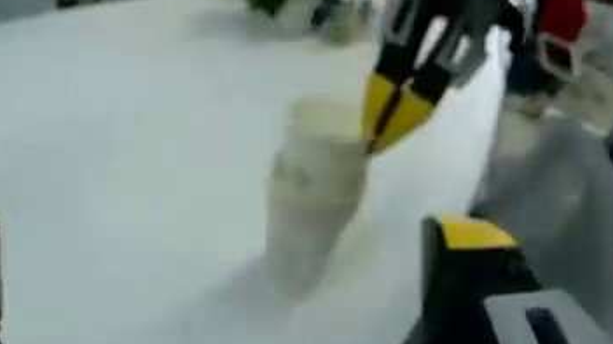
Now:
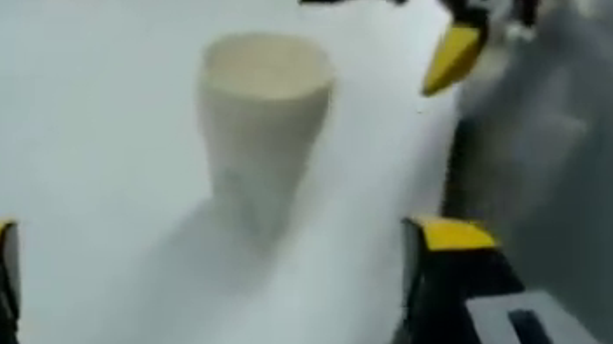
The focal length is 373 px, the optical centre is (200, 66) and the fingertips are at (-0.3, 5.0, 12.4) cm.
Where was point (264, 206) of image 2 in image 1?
[303, 252]
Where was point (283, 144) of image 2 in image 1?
[326, 199]
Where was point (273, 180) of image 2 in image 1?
[312, 229]
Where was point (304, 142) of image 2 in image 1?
[346, 207]
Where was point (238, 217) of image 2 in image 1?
[285, 271]
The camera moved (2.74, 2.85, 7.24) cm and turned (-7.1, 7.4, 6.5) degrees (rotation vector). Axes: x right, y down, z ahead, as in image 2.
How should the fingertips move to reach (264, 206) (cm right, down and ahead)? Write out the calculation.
In image 1: (303, 252)
Lens distortion: too large to triangulate
Depth ≈ 20.0 cm
Right of the camera ≈ 3.6 cm
Down from the camera ≈ 8.0 cm
From the fingertips = (right, down, depth) − fingertips = (3.6, 8.0, 20.0) − (-0.3, 5.0, 12.4) = (3.9, 3.0, 7.6) cm
Between the fingers? no
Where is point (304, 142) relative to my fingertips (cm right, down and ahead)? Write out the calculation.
In image 1: (346, 207)
Lens distortion: too large to triangulate
Depth ≈ 17.9 cm
Right of the camera ≈ 5.2 cm
Down from the camera ≈ 3.8 cm
From the fingertips = (right, down, depth) − fingertips = (5.2, 3.8, 17.9) − (-0.3, 5.0, 12.4) = (5.5, -1.2, 5.5) cm
Between the fingers? no
